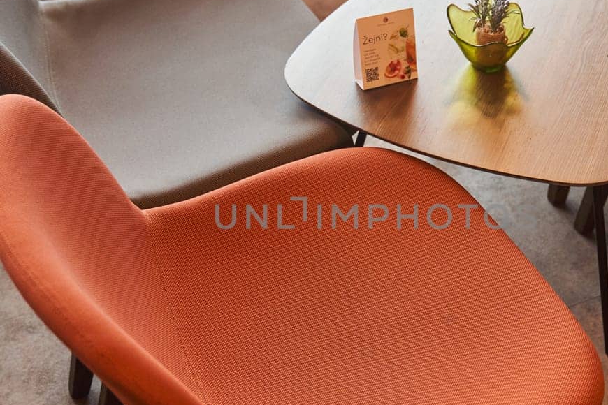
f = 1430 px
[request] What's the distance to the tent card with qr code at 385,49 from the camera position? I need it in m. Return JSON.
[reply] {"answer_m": 2.128}
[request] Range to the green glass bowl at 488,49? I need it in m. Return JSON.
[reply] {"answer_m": 2.152}
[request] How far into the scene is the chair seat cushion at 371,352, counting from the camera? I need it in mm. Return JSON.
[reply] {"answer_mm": 1856}
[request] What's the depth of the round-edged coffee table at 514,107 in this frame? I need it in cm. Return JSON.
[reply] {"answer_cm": 213.0}
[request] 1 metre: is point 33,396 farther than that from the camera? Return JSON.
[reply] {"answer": true}
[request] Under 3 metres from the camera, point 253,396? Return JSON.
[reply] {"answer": true}
